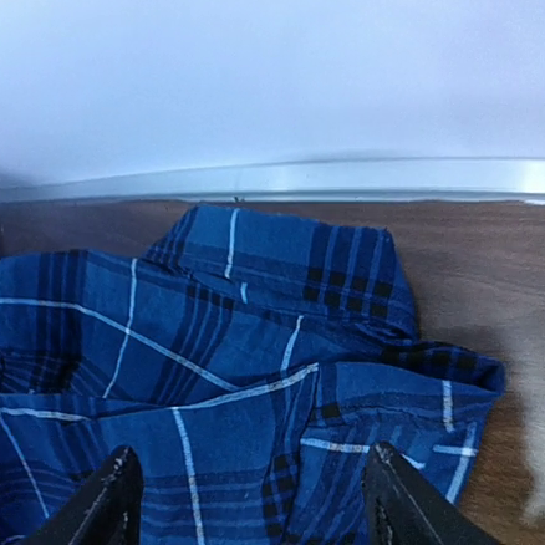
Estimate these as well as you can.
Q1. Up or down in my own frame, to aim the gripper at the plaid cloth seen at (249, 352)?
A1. It's down in the gripper's frame.

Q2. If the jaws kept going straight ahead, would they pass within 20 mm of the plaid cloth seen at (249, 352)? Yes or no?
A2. no

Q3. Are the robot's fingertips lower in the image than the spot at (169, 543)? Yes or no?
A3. No.

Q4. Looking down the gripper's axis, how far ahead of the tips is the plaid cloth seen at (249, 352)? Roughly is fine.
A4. 9 cm ahead.

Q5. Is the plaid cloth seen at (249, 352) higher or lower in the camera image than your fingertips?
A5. The plaid cloth seen at (249, 352) is higher in the camera image.

